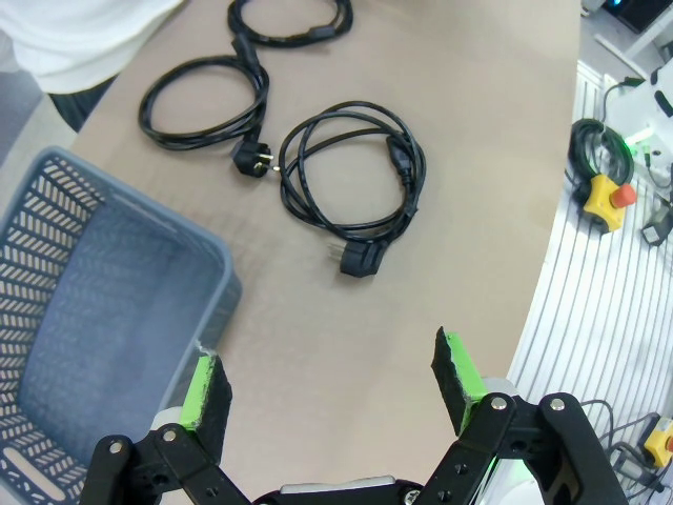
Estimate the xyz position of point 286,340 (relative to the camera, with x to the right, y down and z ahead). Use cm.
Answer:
(-5.2, 8.3, 37.5)

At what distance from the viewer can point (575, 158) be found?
1.984 ft

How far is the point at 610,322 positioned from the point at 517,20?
553 mm

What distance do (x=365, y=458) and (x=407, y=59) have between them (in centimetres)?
48.4

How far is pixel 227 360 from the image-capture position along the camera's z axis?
0.366 metres

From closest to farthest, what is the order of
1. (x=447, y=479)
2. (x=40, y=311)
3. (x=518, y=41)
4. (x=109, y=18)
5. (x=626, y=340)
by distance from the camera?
(x=447, y=479)
(x=40, y=311)
(x=109, y=18)
(x=518, y=41)
(x=626, y=340)

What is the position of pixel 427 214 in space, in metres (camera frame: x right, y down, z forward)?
(0.099, -0.049, 0.414)

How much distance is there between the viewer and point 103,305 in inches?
14.15

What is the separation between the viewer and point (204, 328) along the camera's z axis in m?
0.256

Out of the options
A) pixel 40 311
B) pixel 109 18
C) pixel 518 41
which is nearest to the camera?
pixel 40 311

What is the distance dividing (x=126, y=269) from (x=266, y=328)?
16.7 cm

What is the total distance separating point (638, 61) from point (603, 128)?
1299mm

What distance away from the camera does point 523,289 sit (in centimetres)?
40.9

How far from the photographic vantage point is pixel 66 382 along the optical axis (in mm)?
338

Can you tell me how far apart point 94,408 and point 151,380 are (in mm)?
85

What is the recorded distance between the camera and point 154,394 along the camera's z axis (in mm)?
350

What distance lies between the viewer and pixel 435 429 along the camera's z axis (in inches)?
14.61

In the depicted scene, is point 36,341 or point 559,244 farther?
point 559,244

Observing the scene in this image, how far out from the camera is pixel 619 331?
1.849 feet

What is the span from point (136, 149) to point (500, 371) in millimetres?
492

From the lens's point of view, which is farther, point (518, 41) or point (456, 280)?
point (518, 41)

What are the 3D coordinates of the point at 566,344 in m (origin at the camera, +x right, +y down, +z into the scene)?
(0.382, 0.145, 0.549)
